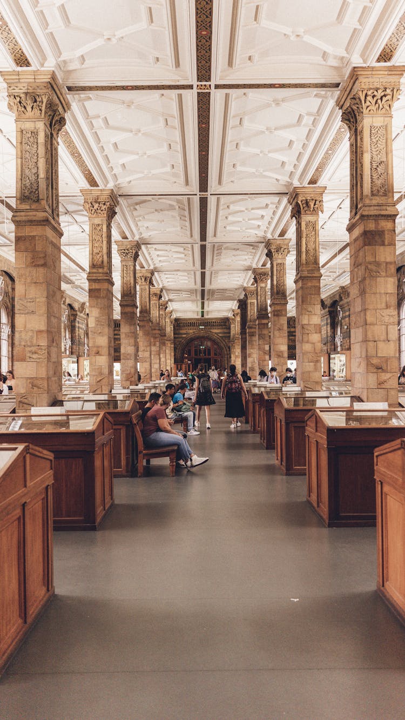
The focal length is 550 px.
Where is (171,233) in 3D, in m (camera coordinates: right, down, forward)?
(-1.06, -4.32, 18.84)

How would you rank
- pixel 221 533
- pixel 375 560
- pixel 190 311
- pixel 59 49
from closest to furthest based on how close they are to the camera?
pixel 375 560 < pixel 221 533 < pixel 59 49 < pixel 190 311

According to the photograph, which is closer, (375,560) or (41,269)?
(375,560)

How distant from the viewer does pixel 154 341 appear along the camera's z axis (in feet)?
93.4

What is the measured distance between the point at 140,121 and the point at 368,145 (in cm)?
449

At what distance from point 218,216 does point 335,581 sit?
1399cm

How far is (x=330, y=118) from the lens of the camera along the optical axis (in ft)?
34.3

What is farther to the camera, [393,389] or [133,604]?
[393,389]

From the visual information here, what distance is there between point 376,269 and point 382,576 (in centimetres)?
585

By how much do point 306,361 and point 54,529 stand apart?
906 centimetres

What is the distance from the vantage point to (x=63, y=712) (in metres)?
2.40

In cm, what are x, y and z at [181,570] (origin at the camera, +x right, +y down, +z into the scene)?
(-16, 157, 414)

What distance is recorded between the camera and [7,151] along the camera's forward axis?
39.0 ft

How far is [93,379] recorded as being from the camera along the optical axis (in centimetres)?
1359

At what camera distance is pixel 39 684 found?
262cm

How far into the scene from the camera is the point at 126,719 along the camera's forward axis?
2334 mm

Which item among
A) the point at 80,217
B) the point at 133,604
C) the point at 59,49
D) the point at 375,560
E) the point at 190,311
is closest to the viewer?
the point at 133,604

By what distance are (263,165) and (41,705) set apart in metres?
12.3

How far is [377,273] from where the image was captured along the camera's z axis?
852 centimetres

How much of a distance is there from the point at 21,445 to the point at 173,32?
6789 millimetres

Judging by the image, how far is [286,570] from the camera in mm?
4109

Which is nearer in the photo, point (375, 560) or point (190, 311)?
point (375, 560)

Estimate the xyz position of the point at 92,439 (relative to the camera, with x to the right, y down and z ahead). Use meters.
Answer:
(-1.04, 0.75, 5.22)
